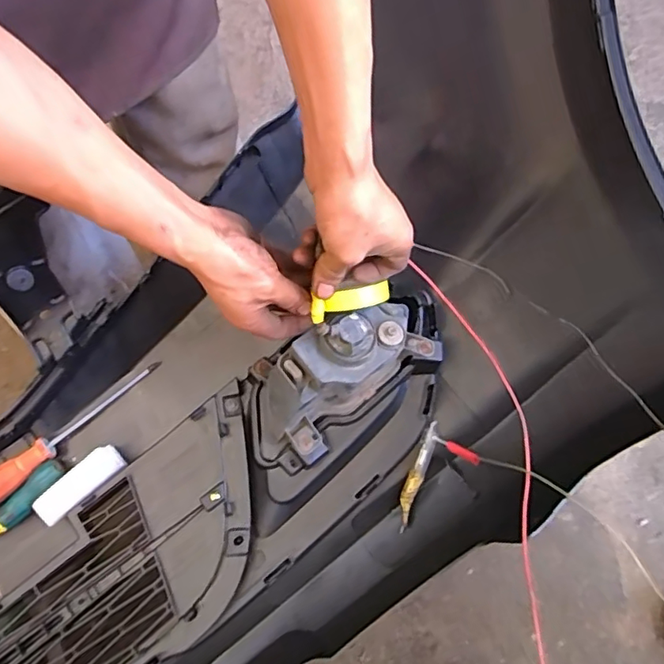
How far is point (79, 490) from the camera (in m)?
0.575
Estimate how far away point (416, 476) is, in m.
0.564
